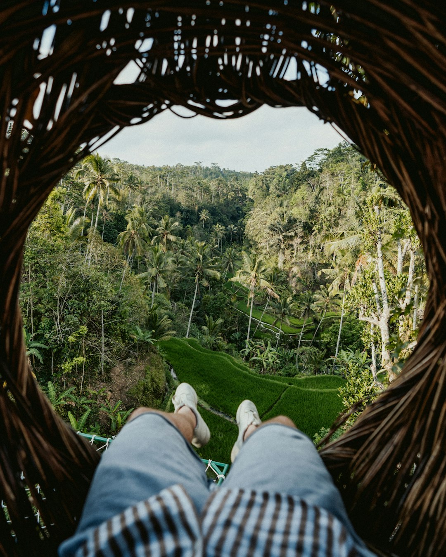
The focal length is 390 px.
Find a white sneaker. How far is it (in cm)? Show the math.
Pixel: (192, 403)
Opposite edges: (179, 383), (205, 444)
Apparent size = √((205 − 179)² + (444 − 383)²) = 66 px
Actual size ≈ 22.0 cm
Depth = focal length × actual size / apparent size = 390 × 22.0 / 66 = 130.0 cm
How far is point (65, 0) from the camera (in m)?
0.850
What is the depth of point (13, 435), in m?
0.881
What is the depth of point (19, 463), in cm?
88.1
